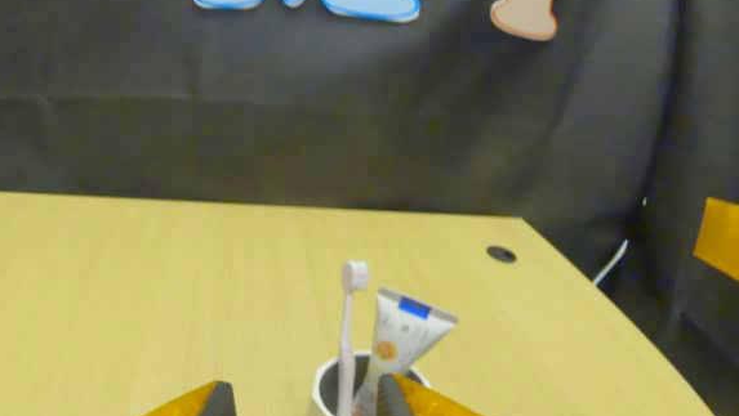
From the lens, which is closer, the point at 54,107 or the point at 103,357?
the point at 103,357

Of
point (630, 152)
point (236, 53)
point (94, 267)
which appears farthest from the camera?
point (630, 152)

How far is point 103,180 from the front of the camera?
63.9 centimetres

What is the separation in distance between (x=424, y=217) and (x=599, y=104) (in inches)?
17.41

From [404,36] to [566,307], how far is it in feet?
1.82

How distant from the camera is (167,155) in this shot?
64.6cm

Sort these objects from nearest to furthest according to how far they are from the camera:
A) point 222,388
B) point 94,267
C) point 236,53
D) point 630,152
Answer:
point 222,388, point 94,267, point 236,53, point 630,152

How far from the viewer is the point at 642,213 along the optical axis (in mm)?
816

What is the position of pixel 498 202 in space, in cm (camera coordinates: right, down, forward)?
(25.9, -1.3, 79.8)

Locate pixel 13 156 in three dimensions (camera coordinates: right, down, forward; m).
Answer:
(-0.673, -0.123, 0.569)

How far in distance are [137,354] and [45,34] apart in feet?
2.05

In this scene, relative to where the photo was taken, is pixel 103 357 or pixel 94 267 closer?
pixel 103 357

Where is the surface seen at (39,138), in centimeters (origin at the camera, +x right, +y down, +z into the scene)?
(-59.7, -15.5, 57.1)

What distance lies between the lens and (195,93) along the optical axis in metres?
0.61

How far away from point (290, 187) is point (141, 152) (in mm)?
278

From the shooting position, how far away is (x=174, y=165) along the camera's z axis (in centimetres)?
65.7

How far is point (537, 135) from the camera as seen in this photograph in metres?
0.72

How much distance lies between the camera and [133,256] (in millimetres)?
501

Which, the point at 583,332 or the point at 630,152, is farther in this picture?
the point at 630,152

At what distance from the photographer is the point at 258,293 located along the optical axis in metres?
0.49

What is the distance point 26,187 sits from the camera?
0.60 meters

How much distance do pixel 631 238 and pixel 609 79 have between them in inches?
17.00

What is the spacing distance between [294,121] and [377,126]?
141 millimetres
